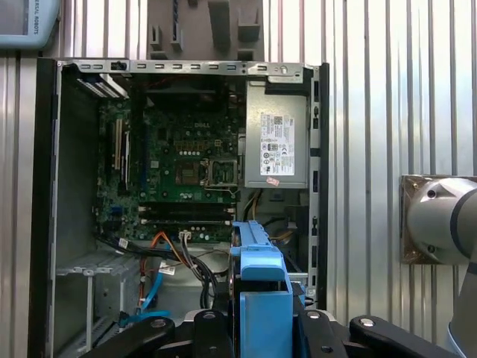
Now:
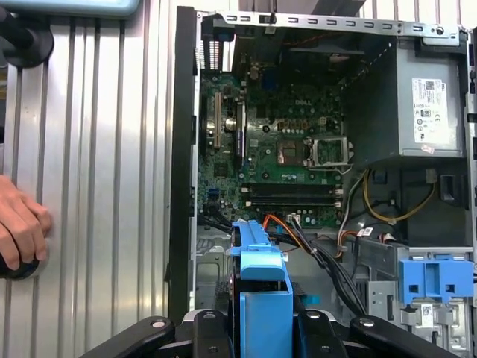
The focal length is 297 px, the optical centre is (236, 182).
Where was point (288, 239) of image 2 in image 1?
[172, 255]
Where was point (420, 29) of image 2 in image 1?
[265, 68]
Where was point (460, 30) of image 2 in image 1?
[305, 68]
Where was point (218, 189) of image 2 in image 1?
[122, 207]
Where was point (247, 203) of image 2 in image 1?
[143, 221]
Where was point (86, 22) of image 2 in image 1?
[7, 53]
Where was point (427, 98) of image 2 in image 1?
[275, 132]
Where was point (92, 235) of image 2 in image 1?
[16, 246]
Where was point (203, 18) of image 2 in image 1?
[63, 67]
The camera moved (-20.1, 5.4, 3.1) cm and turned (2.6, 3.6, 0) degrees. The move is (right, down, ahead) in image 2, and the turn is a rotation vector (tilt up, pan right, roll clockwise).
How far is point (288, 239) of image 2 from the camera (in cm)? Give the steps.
In image 1: (172, 255)
Lens distortion: small
Without the rotation = (172, 255) rotated by (-2.6, -3.6, 0) degrees = (151, 271)
Shift in x = 151 - 288 = -137 px
Pixels from centre = 151 - 236 = -85 px
Depth = (focal length * move right - pixels from centre * move ahead) / shift = (297 * (-20.1) - (-85) * 3.1) / (-137) = (-5969.7 - (-263.5)) / (-137) = -5706.2 / (-137) = 41.7 cm
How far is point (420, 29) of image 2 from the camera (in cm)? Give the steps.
In image 1: (265, 68)
Lens distortion: small
Without the rotation = (265, 68) rotated by (-2.6, -3.6, 0) degrees = (246, 84)
Shift in x = 246 - 420 = -174 px
Pixels from centre = 246 - 236 = 10 px
Depth = (focal length * move right - pixels from centre * move ahead) / shift = (297 * (-20.1) - 10 * 3.1) / (-174) = (-5969.7 - 31) / (-174) = -6000.7 / (-174) = 34.5 cm
